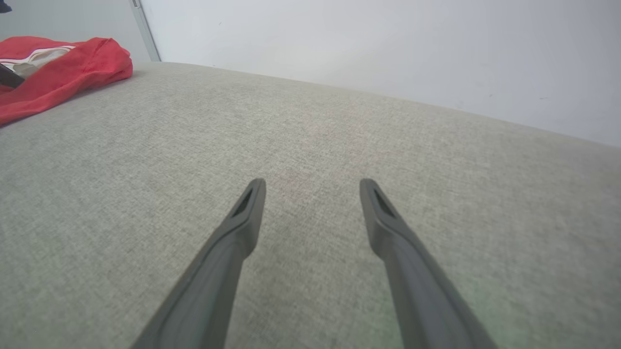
Which one's nearer, the garment at column 53, row 72 or the pale wall at column 388, row 48? Answer in JSON.
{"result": "garment"}
Which one's nearer, the spot at pixel column 308, row 110 or the spot at pixel column 273, row 182? Answer in JSON.
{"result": "spot at pixel column 273, row 182"}
Which one's nearer, the spot at pixel column 175, row 303 or the spot at pixel column 240, row 153? Answer in JSON.
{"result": "spot at pixel column 175, row 303"}
Which one's nearer, the spot at pixel column 115, row 260 or the spot at pixel column 226, row 136? Answer in JSON.
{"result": "spot at pixel column 115, row 260"}
I need the actual distance from the pale wall at column 388, row 48 to the spot at pixel column 175, row 303, not the on-screen one. [cm] Answer in JSON.
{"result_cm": 48.2}
